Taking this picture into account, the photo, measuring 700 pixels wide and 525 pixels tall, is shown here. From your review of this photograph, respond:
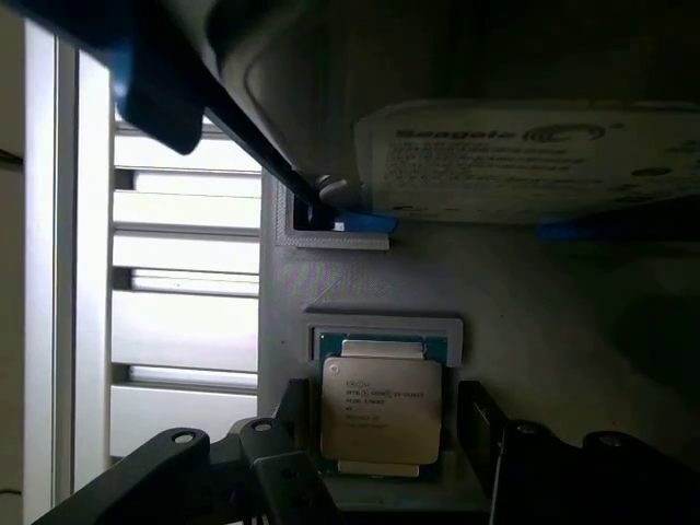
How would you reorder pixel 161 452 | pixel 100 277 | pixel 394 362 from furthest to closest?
pixel 100 277
pixel 394 362
pixel 161 452

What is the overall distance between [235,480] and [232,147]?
0.119 meters

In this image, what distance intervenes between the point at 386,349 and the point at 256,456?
68 millimetres

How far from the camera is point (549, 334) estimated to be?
15.8 cm

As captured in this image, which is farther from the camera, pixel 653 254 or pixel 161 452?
pixel 653 254

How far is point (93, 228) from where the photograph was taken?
17.1 centimetres

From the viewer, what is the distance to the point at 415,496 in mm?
156

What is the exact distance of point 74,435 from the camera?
0.177 meters

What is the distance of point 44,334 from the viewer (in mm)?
171

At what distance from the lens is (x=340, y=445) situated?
0.487ft

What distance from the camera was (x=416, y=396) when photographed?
147 millimetres

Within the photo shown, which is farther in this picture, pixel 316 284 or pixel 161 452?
pixel 316 284

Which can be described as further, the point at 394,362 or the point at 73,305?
the point at 73,305

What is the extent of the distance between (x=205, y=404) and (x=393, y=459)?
0.078 metres

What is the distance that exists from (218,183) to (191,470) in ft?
0.358

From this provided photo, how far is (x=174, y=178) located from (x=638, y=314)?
0.598 ft

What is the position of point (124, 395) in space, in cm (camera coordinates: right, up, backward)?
(-9.2, -5.2, -17.4)

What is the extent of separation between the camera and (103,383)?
0.173 m

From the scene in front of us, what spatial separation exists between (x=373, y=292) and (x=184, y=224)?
7.9 cm

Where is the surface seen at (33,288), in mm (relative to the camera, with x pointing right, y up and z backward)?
(-126, -8, -170)

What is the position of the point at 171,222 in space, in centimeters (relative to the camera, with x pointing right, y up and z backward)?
(-7.0, 1.8, -16.9)

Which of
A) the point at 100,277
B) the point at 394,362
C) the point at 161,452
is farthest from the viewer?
the point at 100,277

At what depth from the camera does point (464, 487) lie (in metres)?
0.155
